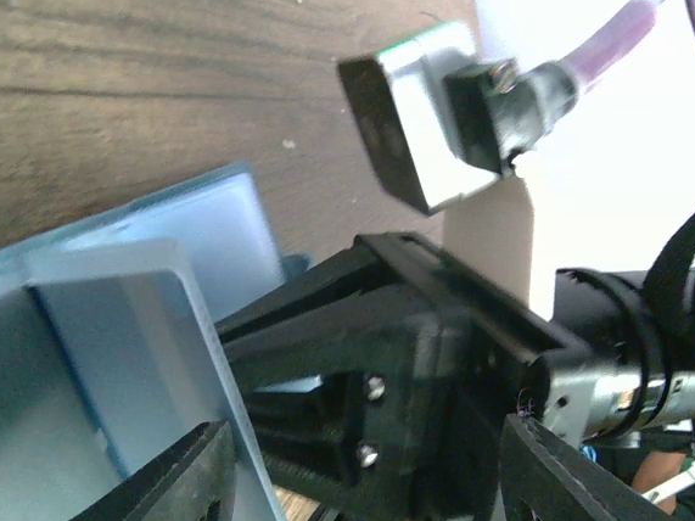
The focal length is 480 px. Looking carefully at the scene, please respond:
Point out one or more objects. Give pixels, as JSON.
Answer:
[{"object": "holder", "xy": [129, 331]}]

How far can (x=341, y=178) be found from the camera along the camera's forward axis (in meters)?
0.258

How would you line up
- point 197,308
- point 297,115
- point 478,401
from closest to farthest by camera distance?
1. point 197,308
2. point 478,401
3. point 297,115

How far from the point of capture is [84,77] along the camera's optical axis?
0.136m

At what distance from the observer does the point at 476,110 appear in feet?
0.329

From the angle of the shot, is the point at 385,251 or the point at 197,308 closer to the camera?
the point at 197,308

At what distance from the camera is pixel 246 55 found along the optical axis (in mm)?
198

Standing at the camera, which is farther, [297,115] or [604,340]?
[297,115]

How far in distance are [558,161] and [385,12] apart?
1.325 ft

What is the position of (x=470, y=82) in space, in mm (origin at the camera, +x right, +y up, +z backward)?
(25, 37, -98)

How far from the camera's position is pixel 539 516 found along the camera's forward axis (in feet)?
0.244

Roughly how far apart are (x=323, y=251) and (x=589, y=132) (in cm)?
52.9

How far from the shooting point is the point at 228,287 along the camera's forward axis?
16.0 cm

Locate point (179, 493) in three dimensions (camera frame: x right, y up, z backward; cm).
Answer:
(-2.5, -3.4, -6.9)

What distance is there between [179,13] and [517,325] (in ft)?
0.500

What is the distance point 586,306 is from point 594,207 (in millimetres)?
573

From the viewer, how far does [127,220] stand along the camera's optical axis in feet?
0.426

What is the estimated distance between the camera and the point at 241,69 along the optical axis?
0.638ft
